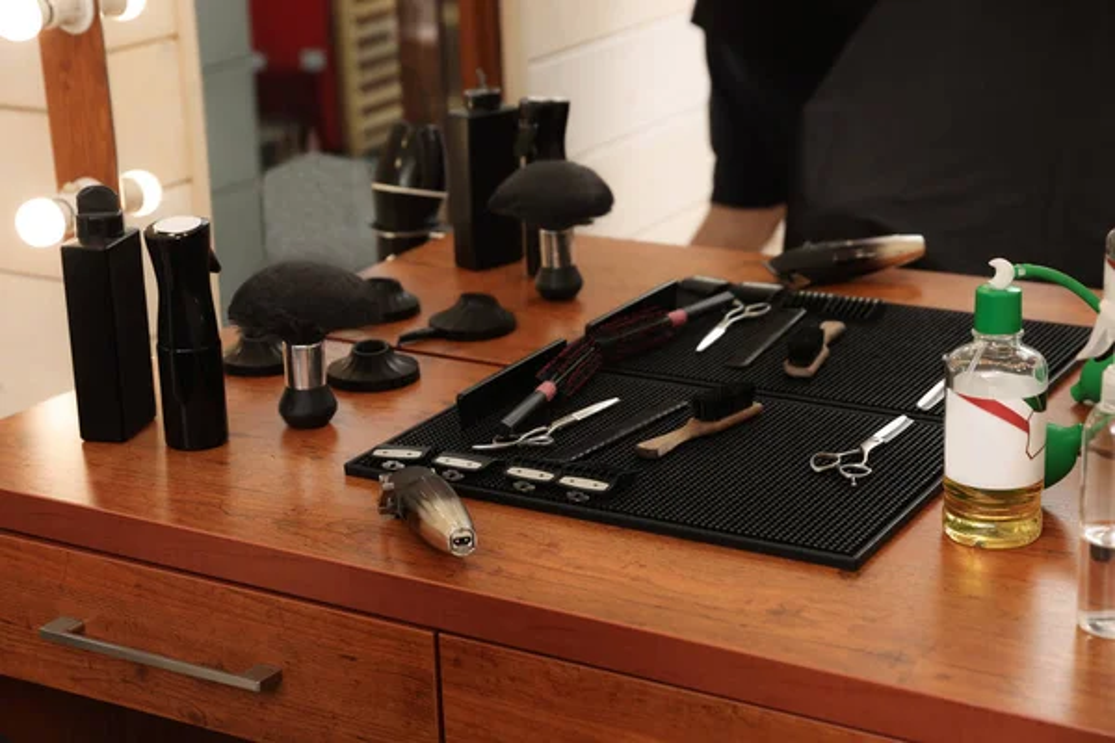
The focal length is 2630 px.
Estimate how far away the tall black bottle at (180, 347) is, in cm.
208.0
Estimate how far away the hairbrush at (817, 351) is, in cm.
224.6
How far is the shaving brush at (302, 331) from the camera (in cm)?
212.5
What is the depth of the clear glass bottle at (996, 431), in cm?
185.4
